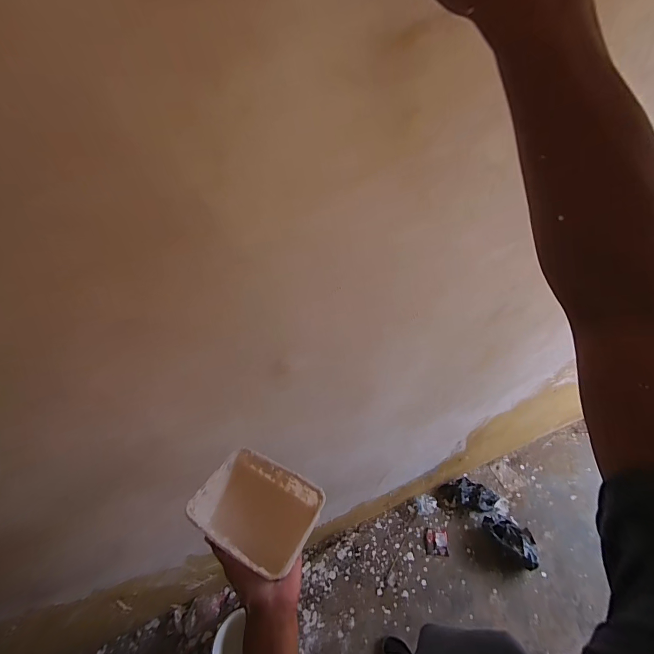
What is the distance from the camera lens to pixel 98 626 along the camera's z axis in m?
1.055

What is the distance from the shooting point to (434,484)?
1348 mm

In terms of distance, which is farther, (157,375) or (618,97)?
(157,375)

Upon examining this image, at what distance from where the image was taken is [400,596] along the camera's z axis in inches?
45.60

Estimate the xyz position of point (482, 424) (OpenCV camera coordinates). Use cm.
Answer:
(56.1, 35.0, 112.7)

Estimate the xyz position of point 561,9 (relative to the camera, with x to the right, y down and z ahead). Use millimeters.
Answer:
(136, -184, 182)

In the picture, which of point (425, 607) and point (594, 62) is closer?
point (594, 62)

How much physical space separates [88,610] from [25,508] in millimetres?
820

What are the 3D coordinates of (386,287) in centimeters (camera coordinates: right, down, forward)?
(10.7, -7.1, 56.6)

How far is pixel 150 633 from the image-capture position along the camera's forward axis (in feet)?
3.632

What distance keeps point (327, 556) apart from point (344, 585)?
0.362 feet

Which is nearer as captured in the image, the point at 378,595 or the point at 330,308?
the point at 330,308

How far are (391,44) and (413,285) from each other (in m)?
0.341

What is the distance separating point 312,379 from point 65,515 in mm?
529

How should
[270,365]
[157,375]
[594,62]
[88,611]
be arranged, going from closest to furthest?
1. [594,62]
2. [157,375]
3. [270,365]
4. [88,611]

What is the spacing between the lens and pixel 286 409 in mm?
624

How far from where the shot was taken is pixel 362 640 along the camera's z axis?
1085 mm

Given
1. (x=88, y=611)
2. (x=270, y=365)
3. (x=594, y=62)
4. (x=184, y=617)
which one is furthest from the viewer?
(x=184, y=617)

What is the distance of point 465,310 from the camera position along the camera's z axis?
0.630m

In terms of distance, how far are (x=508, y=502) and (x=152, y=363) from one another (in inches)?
61.00

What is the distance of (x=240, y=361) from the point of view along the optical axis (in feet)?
1.839

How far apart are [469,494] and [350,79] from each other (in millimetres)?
1497

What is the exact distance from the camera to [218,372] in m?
0.553
